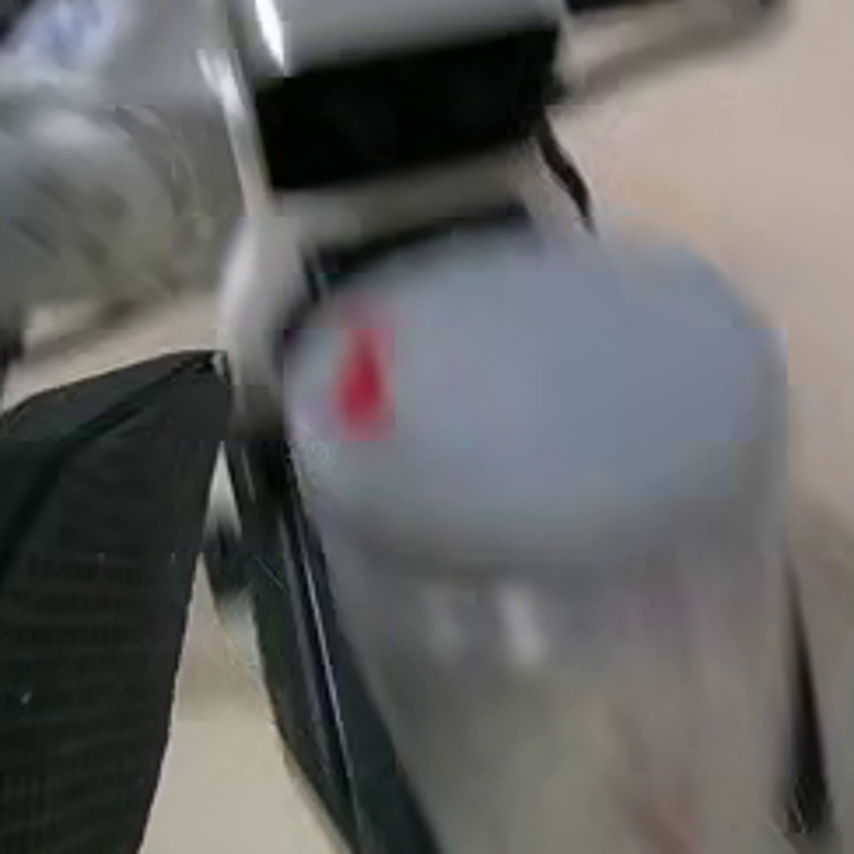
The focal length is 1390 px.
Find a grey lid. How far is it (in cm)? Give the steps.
Pixel: (568, 411)
Opposite edges: (288, 404), (785, 404)
Size in the image = 785 - 288 = 497 px
Real size ~ 4.6 cm
Depth = focal length * real size / size in the image = 1390 * 4.6 / 497 = 12.9 cm
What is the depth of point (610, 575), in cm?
11.5
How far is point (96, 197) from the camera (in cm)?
26.4
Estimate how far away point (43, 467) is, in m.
0.073
